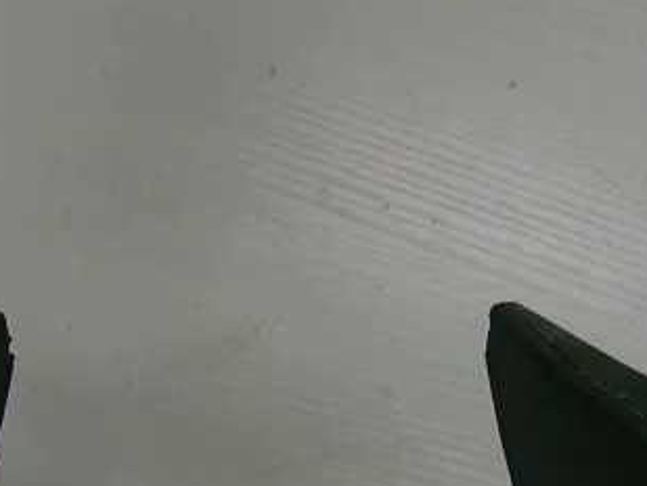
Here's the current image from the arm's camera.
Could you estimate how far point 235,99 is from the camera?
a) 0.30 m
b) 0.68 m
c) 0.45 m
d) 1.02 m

a

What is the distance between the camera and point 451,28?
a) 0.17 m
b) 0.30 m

b

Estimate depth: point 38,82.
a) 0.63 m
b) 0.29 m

b

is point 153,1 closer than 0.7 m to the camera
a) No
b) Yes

b

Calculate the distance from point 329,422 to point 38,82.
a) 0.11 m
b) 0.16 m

b

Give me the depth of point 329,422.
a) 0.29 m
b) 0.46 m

a

